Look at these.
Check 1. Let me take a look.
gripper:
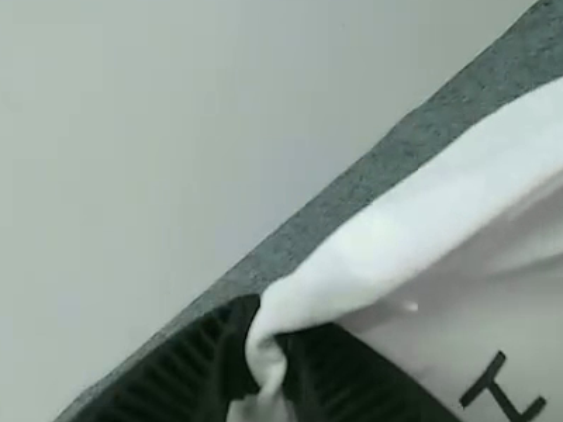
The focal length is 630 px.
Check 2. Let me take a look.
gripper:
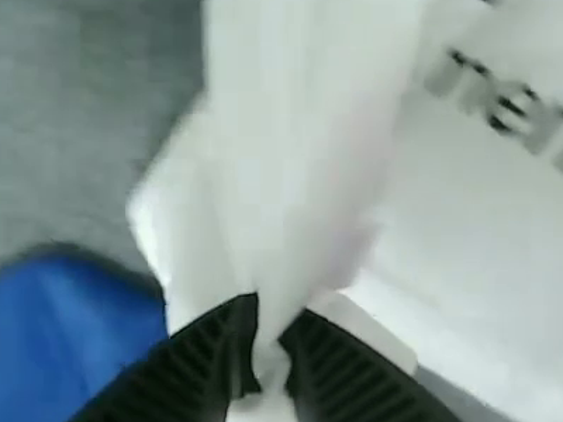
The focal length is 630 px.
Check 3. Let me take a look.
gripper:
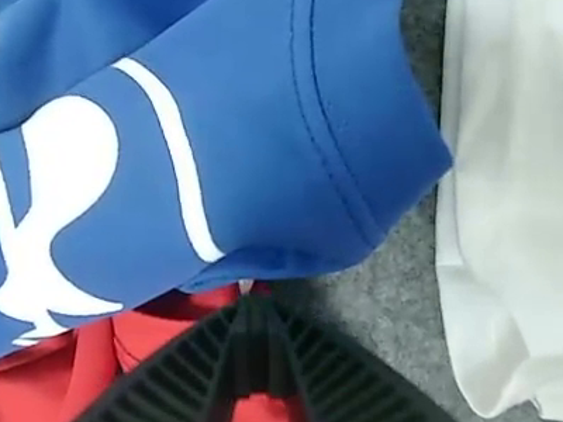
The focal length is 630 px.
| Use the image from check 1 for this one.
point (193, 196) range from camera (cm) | 58.1 |
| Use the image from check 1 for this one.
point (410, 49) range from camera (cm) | 63.0 |
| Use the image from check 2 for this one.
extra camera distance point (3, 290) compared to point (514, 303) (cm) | 3.8 |
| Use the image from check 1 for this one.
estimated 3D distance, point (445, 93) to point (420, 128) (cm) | 5.4 |
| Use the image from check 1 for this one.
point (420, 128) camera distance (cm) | 64.0 |
